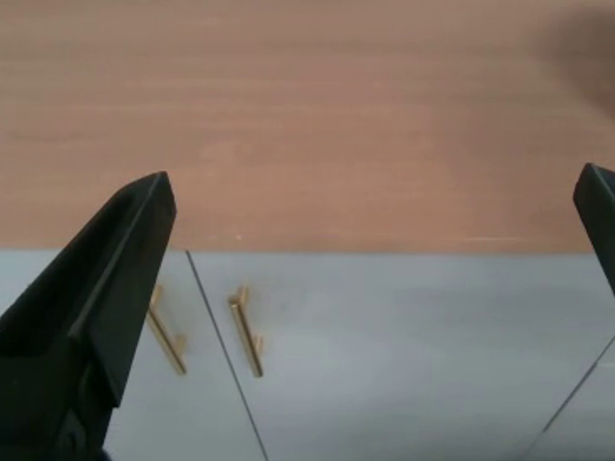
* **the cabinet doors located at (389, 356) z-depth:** 24 inches
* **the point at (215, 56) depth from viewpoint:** 23 inches
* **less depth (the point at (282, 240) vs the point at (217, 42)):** the point at (282, 240)
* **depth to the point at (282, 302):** 20 inches
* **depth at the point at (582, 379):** 26 inches
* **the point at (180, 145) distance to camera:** 19 inches
